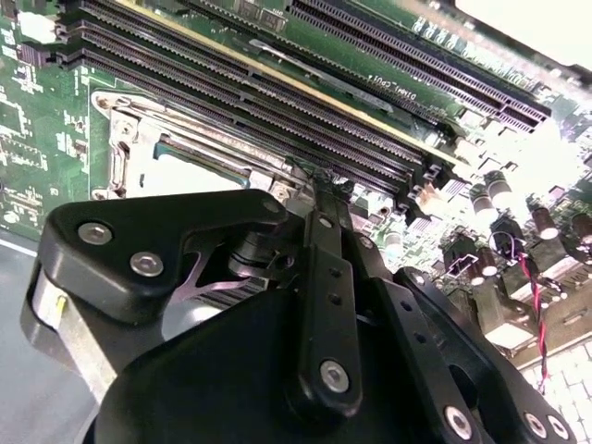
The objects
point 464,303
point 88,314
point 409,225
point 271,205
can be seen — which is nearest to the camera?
point 88,314

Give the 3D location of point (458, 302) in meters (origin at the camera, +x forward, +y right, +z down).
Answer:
(0.183, 0.082, 0.041)

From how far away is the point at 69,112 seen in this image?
0.15 m

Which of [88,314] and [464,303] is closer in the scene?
[88,314]

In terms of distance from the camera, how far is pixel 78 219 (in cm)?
7.3

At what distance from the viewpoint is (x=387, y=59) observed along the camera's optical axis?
111 mm

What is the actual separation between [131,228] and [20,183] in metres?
0.16

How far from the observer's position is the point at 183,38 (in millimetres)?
123

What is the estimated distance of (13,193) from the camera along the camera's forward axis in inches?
7.75

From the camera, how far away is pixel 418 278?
4.70 inches

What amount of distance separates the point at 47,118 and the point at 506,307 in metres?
0.22

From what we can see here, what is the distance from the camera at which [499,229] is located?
15.4cm

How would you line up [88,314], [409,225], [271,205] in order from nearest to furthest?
[88,314]
[271,205]
[409,225]

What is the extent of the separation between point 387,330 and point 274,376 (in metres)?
0.03

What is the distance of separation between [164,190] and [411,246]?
119mm

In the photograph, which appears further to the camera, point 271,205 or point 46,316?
point 271,205

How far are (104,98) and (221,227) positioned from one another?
94 millimetres

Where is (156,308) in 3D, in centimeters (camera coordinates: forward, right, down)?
(7.1, -2.7, 1.7)

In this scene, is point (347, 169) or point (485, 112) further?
point (347, 169)

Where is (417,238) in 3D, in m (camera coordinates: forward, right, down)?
(0.170, 0.057, 0.008)

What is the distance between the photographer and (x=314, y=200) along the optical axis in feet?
0.46

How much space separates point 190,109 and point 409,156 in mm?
86

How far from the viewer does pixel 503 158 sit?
13.8 cm
